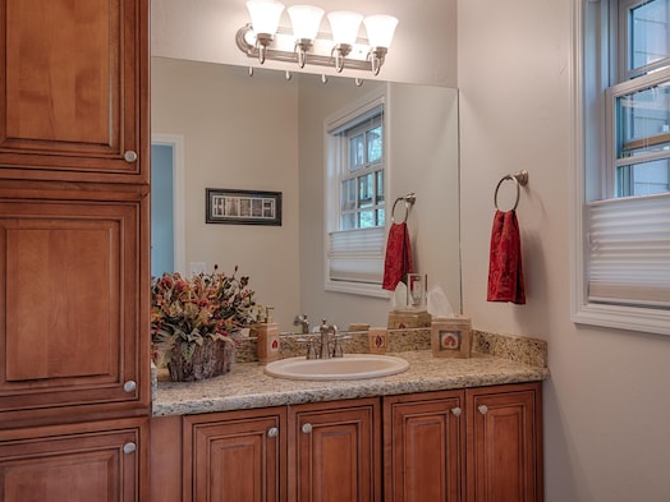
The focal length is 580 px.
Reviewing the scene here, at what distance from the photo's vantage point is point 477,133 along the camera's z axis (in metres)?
2.54

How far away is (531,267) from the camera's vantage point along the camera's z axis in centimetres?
221

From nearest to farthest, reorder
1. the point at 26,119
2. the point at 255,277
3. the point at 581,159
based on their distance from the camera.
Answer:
the point at 26,119, the point at 581,159, the point at 255,277

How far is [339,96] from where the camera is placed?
2.50 m

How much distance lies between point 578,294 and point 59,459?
167 cm

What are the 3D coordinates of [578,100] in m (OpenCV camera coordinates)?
(0.83, -0.51, 1.96)

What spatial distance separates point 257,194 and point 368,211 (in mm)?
509

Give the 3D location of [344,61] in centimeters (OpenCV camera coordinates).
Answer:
(4, -81, 250)

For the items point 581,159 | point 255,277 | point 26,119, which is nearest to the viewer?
point 26,119

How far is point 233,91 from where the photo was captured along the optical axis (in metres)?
2.34

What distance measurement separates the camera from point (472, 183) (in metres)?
2.57

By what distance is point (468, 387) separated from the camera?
2.02m

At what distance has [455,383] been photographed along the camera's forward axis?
1996 millimetres

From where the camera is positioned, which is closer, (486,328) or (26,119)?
(26,119)

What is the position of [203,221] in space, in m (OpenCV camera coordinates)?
(-0.52, -0.12, 2.29)

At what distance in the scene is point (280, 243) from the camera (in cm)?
243

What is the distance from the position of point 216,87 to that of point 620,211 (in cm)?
155

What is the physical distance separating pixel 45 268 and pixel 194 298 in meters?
0.50

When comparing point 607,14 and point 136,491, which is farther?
point 607,14

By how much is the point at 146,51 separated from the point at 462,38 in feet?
5.06

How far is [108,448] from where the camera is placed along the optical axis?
5.32 feet

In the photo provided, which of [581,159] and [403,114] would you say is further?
[403,114]

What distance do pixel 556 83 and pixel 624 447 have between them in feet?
4.14
